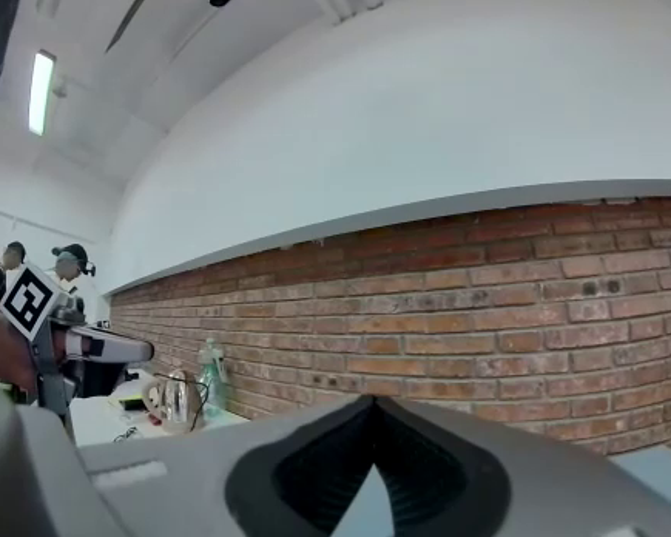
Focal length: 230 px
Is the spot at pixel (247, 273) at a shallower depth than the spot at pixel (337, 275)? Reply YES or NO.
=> NO
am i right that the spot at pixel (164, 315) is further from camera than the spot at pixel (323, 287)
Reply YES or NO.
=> YES
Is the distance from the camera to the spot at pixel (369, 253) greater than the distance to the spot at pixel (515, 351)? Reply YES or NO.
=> YES
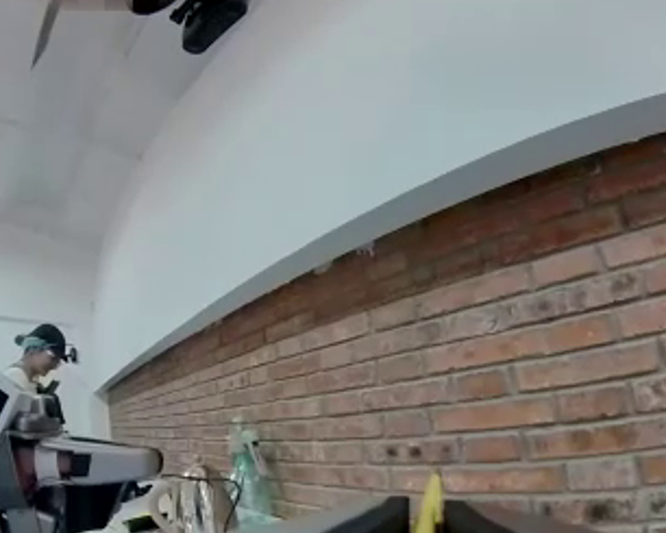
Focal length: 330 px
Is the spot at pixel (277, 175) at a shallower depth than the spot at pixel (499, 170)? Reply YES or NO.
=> NO
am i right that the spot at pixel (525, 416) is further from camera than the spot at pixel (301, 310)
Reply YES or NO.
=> NO
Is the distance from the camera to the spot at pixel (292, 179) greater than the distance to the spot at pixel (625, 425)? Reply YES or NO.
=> YES
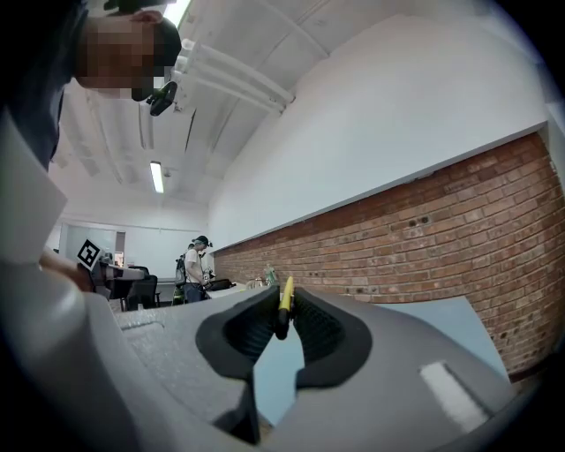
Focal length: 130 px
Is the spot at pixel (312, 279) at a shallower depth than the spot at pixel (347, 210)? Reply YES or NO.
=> NO
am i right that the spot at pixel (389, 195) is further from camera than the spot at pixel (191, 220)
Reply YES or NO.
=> NO
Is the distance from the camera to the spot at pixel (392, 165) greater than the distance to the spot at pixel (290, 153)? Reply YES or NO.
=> NO
